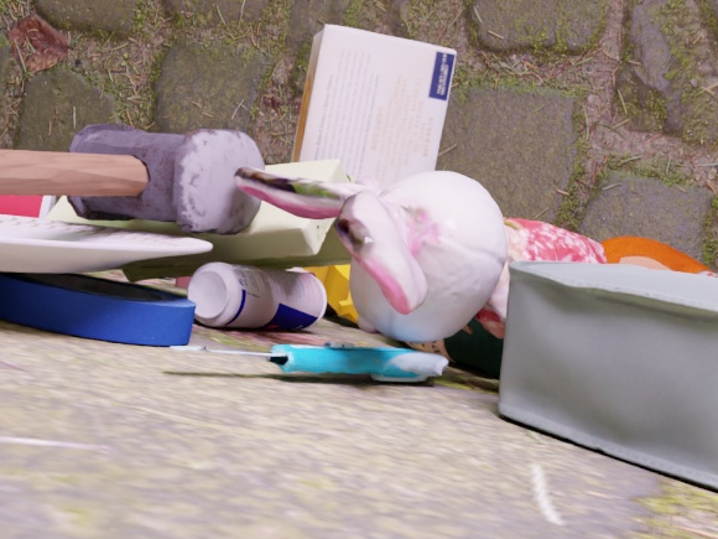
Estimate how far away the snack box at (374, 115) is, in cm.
86.4
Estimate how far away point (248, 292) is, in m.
0.585
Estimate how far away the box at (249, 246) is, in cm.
65.7
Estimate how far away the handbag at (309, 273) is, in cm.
79.7
